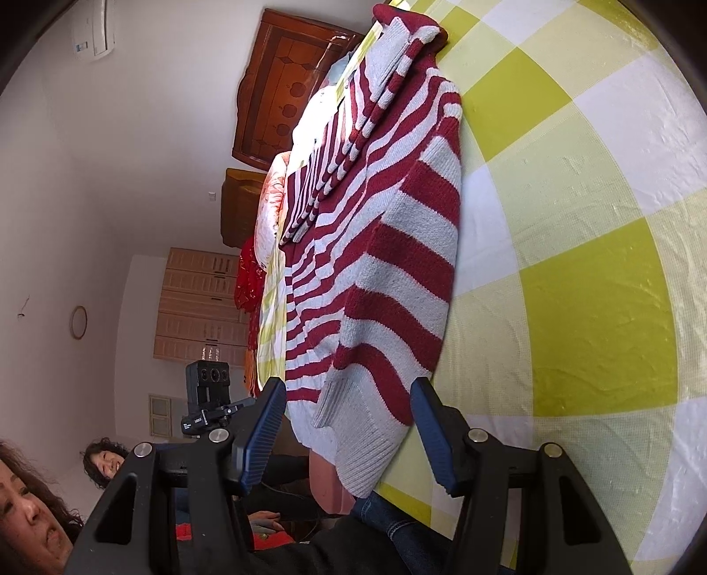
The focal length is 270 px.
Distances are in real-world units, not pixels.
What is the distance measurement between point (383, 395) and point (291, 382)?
0.27 m

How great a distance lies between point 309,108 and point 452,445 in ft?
4.64

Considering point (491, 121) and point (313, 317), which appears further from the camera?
point (313, 317)

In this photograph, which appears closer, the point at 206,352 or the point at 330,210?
the point at 330,210

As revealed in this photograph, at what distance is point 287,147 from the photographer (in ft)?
6.27

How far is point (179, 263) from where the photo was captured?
12.298 feet

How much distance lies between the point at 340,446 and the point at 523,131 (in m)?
0.24

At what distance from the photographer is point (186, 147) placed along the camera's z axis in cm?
187.5

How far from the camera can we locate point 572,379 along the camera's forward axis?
0.224 ft

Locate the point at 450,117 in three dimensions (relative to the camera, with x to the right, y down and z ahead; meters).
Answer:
(0.057, -0.106, 0.115)

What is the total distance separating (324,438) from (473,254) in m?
0.23

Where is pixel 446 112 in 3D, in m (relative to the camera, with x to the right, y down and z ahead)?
(0.056, -0.112, 0.118)

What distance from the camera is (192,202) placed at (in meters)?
2.71

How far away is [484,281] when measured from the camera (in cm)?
11.2

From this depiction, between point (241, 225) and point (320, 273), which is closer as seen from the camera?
point (320, 273)

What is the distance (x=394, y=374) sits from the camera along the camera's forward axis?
15.4 cm

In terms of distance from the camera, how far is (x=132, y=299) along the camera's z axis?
3584mm
